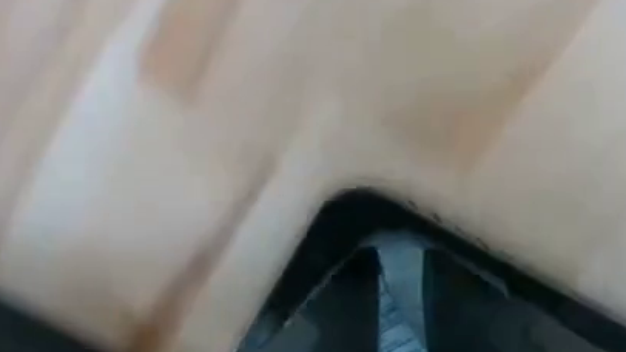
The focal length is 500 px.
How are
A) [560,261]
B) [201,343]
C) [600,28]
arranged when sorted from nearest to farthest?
[600,28]
[560,261]
[201,343]

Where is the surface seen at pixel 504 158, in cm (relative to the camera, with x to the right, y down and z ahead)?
(5.1, -0.5, 12.8)

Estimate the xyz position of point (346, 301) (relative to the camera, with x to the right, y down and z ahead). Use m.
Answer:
(0.005, 0.019, 0.077)

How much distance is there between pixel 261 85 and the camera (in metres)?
0.130

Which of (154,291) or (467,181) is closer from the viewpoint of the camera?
(467,181)

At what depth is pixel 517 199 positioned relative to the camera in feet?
0.432

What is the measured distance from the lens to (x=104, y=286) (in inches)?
6.13

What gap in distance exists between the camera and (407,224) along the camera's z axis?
136mm

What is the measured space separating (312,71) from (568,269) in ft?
0.298

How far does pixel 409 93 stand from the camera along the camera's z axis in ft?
0.414

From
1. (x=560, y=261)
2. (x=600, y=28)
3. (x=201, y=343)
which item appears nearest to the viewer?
(x=600, y=28)

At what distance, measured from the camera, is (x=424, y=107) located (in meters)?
0.127

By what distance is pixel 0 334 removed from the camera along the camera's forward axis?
5.88 inches

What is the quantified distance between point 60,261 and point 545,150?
0.142 meters

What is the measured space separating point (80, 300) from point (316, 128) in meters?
0.092

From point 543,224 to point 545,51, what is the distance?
4.7cm

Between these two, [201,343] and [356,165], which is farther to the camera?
[201,343]

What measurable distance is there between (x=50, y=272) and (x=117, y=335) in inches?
1.10

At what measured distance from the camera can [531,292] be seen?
0.137 metres

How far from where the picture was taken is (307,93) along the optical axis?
5.09 inches

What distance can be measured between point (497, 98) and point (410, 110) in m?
0.022

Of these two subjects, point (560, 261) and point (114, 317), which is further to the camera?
point (114, 317)

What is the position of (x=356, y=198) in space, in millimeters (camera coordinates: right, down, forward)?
(12, 6, 136)
